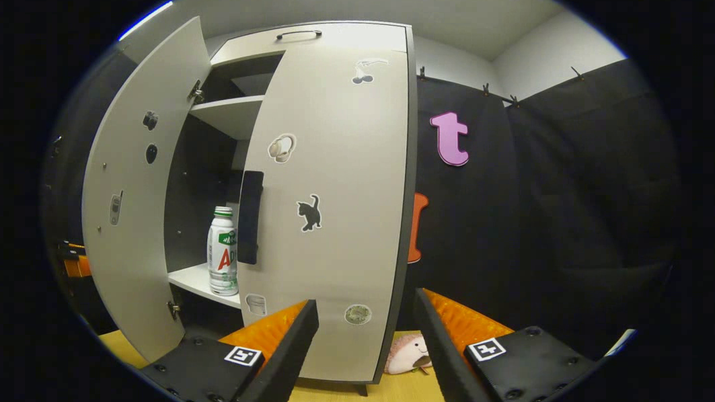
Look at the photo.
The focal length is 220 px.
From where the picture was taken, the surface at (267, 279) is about 351 mm away.
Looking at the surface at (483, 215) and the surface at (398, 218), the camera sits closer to the surface at (398, 218).
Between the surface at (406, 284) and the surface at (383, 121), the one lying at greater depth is the surface at (406, 284).
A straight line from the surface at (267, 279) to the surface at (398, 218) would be 274 mm long.
